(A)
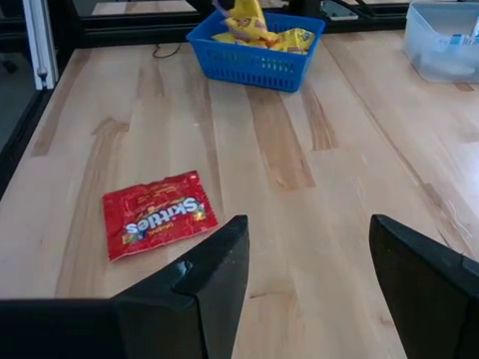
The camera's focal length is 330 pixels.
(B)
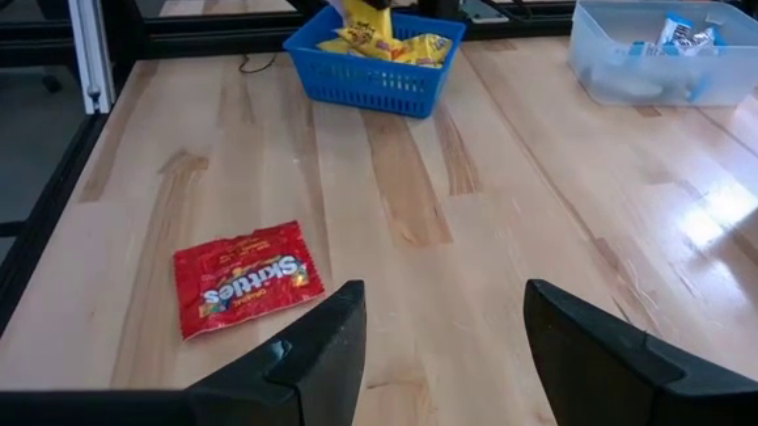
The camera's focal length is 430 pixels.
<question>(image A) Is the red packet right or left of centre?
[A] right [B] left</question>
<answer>[B] left</answer>
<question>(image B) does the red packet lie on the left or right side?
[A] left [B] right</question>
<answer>[A] left</answer>
